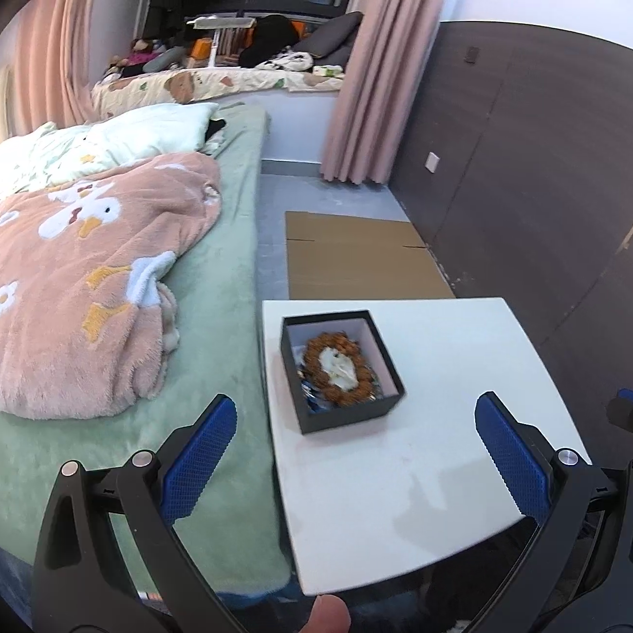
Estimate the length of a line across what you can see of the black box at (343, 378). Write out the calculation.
Actual size ≈ 12.8 cm
Opposite edges: (329, 313), (354, 422)
Apparent size = √((354 − 329)² + (422 − 313)²) = 112 px
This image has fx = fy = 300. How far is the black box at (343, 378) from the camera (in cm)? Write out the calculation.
Distance from the camera = focal length × actual size / apparent size = 300 × 12.8 / 112 = 34.3 cm
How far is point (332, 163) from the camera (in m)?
1.544
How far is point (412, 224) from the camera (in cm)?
157.6
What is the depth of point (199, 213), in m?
0.488
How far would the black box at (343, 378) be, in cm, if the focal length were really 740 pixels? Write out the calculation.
Distance from the camera = focal length × actual size / apparent size = 740 × 12.8 / 112 = 84.6 cm
